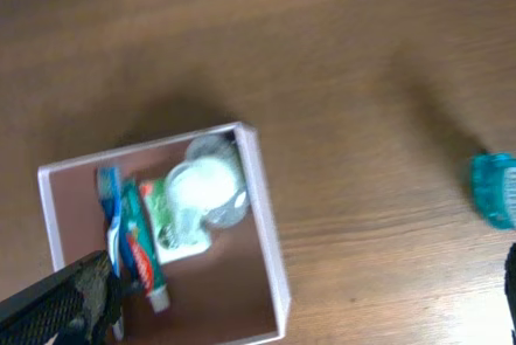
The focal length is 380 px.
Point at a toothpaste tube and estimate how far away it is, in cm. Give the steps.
Pixel: (133, 220)
Endpoints: (122, 184), (162, 310)
Apparent size = sqrt((162 - 122)**2 + (310 - 184)**2) = 132 px
Physical size ~ 14.3 cm
Distance from the camera = focal length * physical size / apparent size = 380 * 14.3 / 132 = 41.2 cm
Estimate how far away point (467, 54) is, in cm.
42.2
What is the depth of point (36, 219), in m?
0.437
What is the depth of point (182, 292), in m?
0.421
